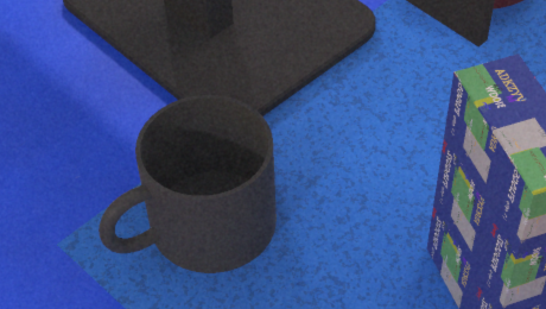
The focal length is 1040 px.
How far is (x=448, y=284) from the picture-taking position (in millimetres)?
667

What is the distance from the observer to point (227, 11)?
806mm

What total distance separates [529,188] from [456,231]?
12.0 centimetres

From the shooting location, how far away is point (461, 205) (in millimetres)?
606

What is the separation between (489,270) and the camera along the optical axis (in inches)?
23.22

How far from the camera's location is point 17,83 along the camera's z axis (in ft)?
2.623

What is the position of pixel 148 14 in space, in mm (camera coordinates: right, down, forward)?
(-98, -110, 830)

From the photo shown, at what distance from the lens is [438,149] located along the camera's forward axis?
29.35 inches

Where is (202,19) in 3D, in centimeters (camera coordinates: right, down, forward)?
(-5.4, -10.3, 80.1)

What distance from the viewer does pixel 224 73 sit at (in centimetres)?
78.6

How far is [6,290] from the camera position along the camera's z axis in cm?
67.8

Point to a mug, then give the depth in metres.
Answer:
(202, 164), 0.725 metres

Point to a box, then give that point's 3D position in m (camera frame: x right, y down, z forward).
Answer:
(508, 205), at (0.122, 0.026, 0.539)
